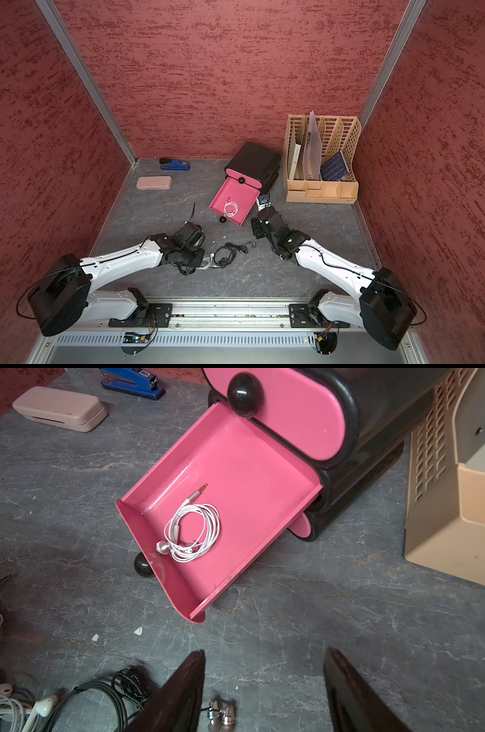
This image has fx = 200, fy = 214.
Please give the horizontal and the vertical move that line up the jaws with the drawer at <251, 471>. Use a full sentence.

The sideways and vertical offset from the gripper's axis to the drawer at <251, 471> is 1.5 centimeters left and 5.2 centimeters up.

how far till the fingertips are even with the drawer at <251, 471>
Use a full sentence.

The along-axis distance from the fingertips to the drawer at <251, 471> works out to 19.7 centimeters.

